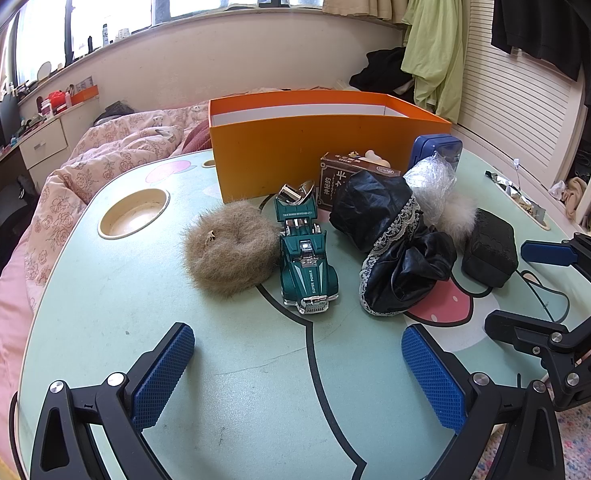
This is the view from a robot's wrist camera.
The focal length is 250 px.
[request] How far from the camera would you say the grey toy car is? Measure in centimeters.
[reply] Not in frame.
[request] What's the spatial distance between the spot at pixel (477, 358) and the green toy car at (307, 264)? Measure in centimeters.
[reply] Roughly 11.0 cm.
